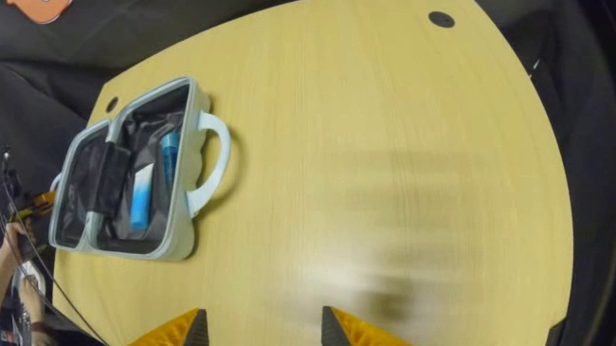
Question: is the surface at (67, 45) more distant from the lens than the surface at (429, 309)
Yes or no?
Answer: Yes.

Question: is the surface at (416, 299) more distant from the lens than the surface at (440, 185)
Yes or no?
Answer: No.

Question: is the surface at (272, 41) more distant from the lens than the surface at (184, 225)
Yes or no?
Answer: Yes.

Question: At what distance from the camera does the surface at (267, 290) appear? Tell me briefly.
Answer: I'd say 38.6 centimeters.

